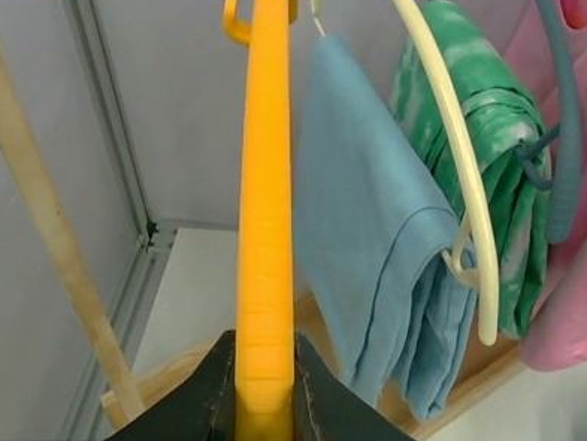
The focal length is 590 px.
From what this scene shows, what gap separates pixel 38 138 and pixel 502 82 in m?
0.476

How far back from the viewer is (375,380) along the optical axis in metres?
0.477

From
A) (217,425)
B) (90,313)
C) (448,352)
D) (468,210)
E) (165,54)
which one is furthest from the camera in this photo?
(165,54)

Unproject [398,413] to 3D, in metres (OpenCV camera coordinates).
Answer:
(0.125, 0.231, 0.689)

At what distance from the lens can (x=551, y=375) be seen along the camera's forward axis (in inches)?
28.81

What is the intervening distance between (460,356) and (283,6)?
1.195 ft

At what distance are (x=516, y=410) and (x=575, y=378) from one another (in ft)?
0.311

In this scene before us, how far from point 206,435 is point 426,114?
1.461 ft

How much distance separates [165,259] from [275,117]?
78.9 centimetres

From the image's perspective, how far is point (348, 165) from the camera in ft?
1.557

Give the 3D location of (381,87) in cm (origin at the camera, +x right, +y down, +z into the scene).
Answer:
(11.0, -16.5, 75.4)

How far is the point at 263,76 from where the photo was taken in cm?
14.2

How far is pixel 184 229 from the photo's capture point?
0.930 meters

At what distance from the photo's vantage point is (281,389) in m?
0.099

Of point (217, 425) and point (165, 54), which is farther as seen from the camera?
point (165, 54)

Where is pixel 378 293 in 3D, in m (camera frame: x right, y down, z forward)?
(0.063, 0.055, 0.435)

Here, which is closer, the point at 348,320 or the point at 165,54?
the point at 348,320

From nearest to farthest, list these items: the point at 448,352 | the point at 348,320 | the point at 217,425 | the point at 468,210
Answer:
the point at 217,425 < the point at 468,210 < the point at 448,352 < the point at 348,320

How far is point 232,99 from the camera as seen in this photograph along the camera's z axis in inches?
30.92

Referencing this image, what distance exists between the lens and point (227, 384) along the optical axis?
0.103 meters

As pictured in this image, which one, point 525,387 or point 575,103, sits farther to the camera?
point 525,387

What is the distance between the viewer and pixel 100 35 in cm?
73.0

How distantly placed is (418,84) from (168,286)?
48.5 centimetres
